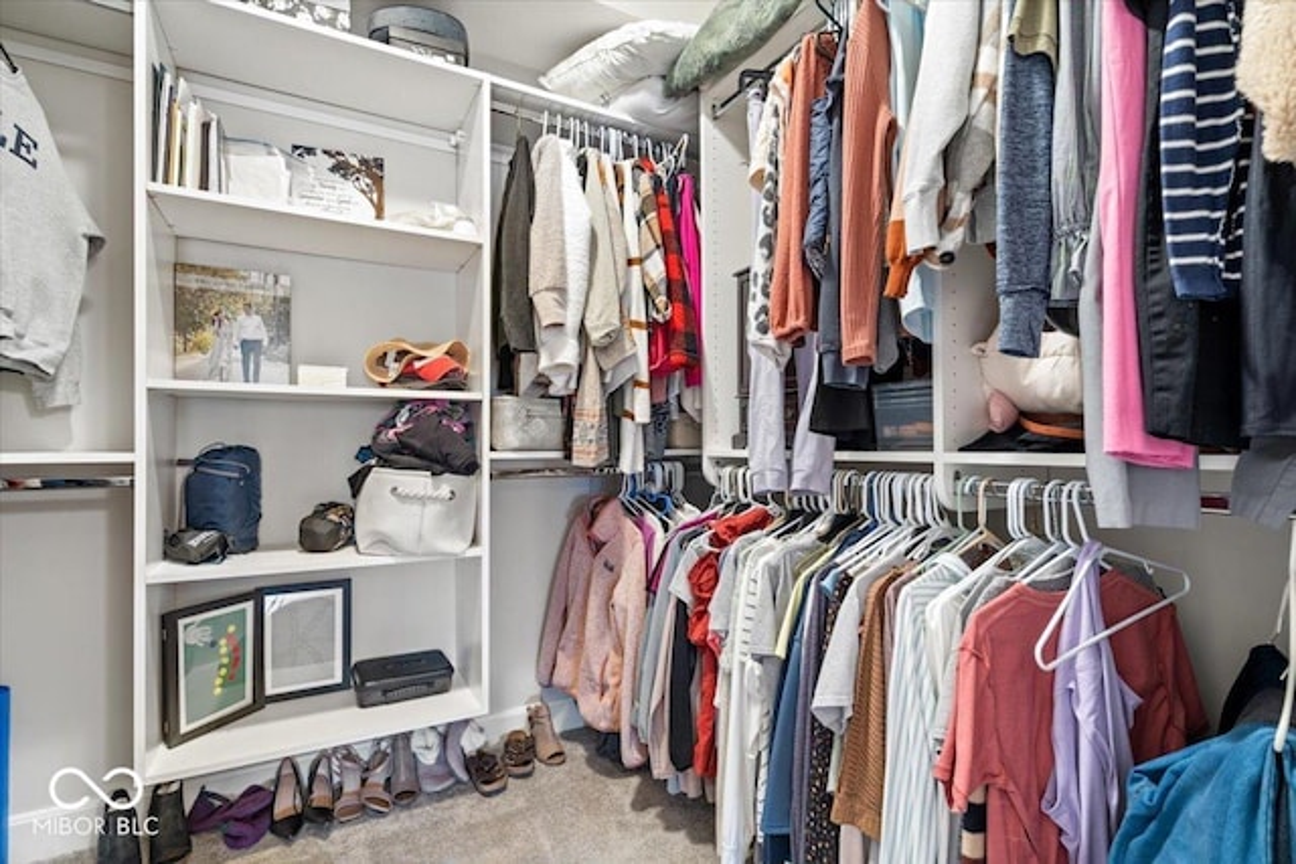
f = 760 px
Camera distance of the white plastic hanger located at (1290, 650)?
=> About 102.5cm.
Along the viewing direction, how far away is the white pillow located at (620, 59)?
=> About 209.8cm.
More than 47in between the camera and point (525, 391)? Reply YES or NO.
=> YES.
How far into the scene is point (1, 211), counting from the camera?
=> About 156.7cm.
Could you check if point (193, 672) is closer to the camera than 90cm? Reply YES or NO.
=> NO.
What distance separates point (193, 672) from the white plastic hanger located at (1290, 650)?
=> About 216.3cm.
